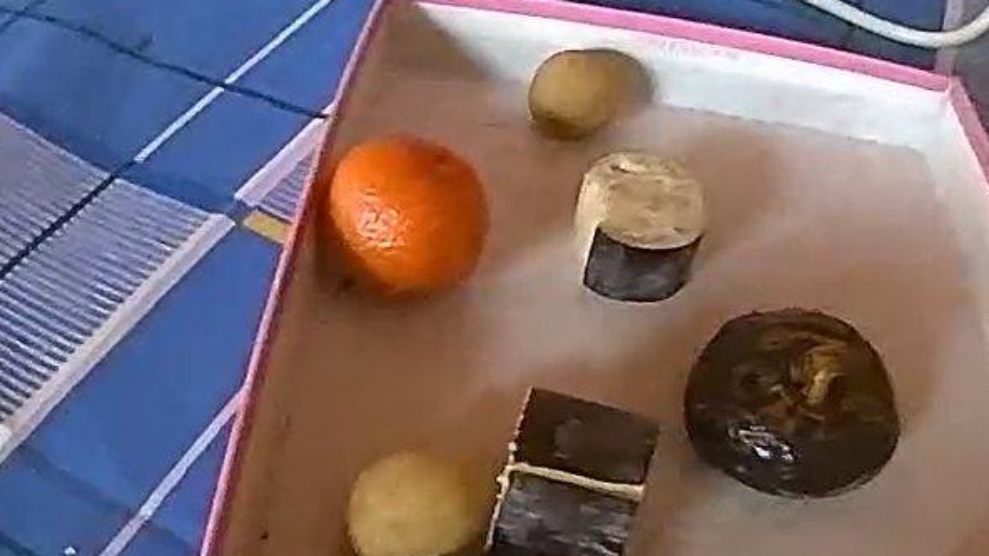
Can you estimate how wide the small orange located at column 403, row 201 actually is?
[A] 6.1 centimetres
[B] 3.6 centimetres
[B] 3.6 centimetres
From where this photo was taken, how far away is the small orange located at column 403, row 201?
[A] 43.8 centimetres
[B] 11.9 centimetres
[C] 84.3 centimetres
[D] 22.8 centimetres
[D] 22.8 centimetres
